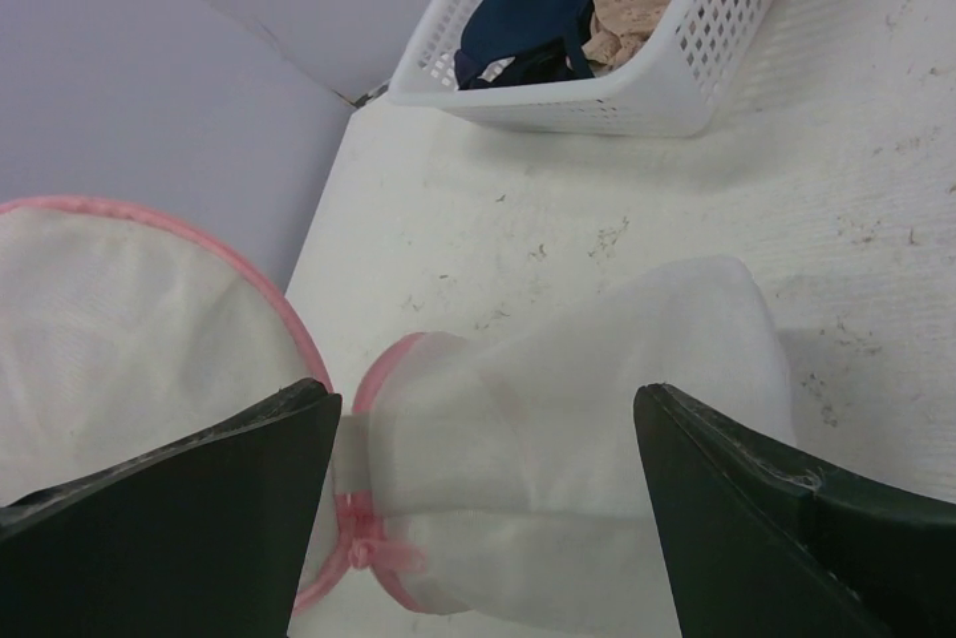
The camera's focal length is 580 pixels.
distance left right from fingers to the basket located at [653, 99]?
Right 9.5 cm.
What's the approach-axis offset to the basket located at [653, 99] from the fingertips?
22.8 cm.
